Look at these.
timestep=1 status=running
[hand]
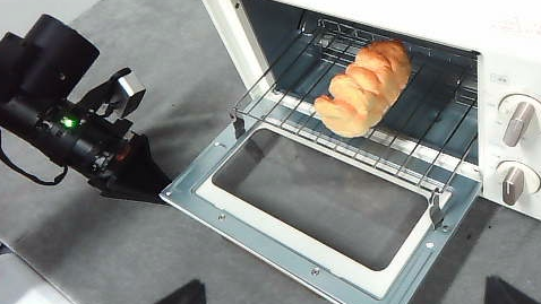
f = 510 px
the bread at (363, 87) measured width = 5.3 cm
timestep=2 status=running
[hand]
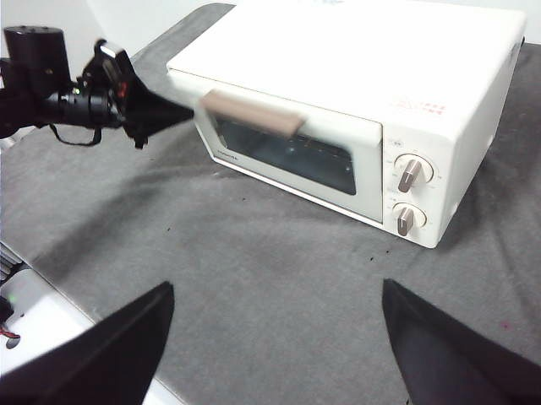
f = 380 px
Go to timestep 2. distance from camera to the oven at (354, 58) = 40.7 cm
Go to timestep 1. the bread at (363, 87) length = 10.6 cm
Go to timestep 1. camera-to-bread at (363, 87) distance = 45.1 cm
